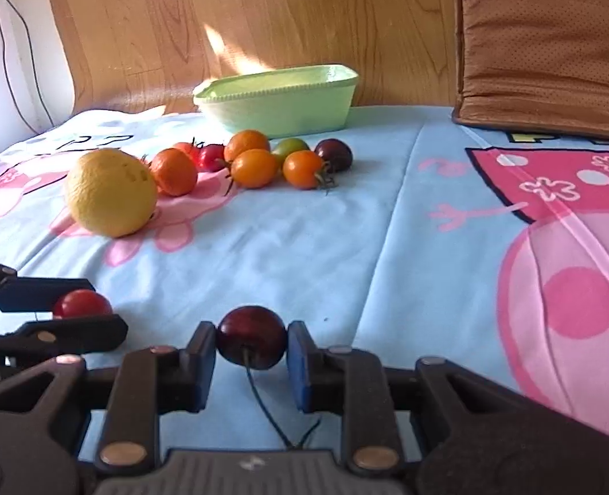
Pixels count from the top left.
<question>Report the depth value at pixel <525, 201>.</question>
<answer>From the lens, pixel <525, 201> is about 9.8 inches away.</answer>
<question>checking depth order, pixel <257, 88> or pixel <413, 133> nearer the camera?</question>
<answer>In the comparison between pixel <257, 88> and pixel <413, 133>, the closer to the camera is pixel <413, 133>.</answer>
<question>how far is pixel <257, 88> from pixel <413, 133> in real life</question>
<answer>Measured point to point, pixel <413, 133> and pixel <257, 88> are 9.6 inches apart.</answer>
<question>Find the distance between pixel <467, 94> and the camera.</question>
<answer>Pixel <467, 94> sits 19.2 inches from the camera.</answer>
<question>Need depth of pixel <59, 112> from the camera.</question>
<answer>Judging by eye, pixel <59, 112> is 29.8 inches from the camera.</answer>
